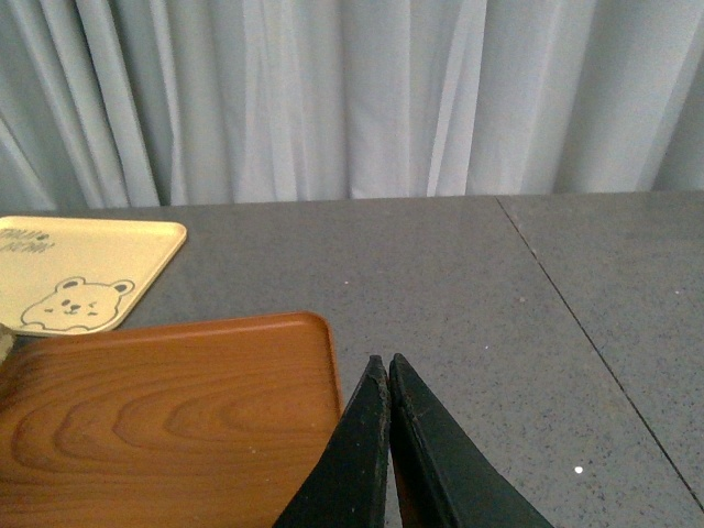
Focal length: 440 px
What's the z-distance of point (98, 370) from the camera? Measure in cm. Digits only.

40.3

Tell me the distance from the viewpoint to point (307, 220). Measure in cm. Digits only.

63.9

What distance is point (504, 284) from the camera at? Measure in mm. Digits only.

508

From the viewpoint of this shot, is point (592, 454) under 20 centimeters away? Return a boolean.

false

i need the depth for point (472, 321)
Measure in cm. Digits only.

45.5

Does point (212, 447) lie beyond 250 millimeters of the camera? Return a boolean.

true

